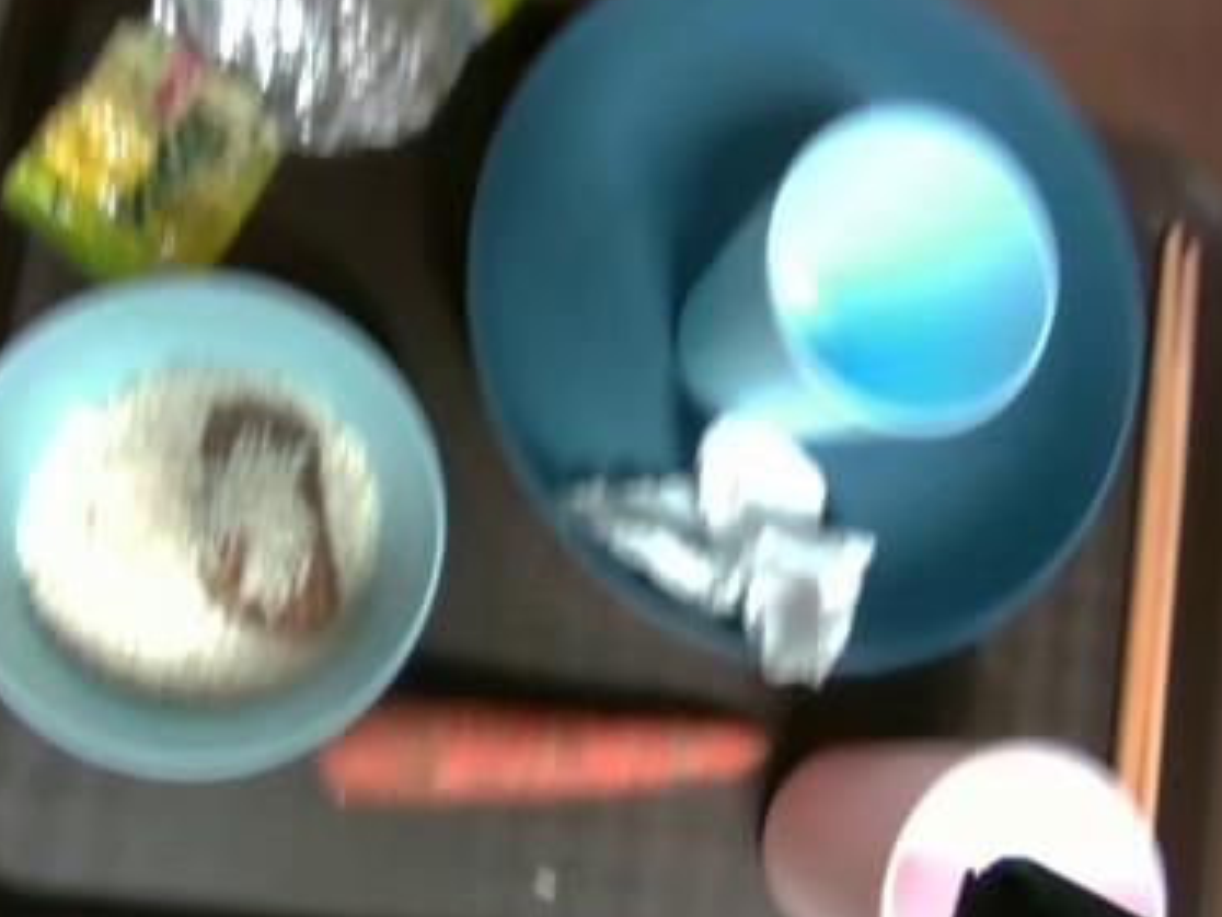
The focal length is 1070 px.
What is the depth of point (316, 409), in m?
0.298
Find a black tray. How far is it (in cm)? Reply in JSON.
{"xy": [67, 849], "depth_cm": 29.3}
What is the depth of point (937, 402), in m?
0.263
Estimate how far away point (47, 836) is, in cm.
29.2
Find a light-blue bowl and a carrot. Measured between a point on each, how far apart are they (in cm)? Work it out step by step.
Light-blue bowl: at (211, 320), depth ≈ 27.7 cm
Carrot: at (431, 754), depth ≈ 28.3 cm
Gap in the image plane ≈ 12.7 cm
Depth gap = 28.3 − 27.7 = 0.6 cm
Total distance = √(gap in the image plane² + depth gap²) = √(12.7² + 0.6²) = 12.7 cm
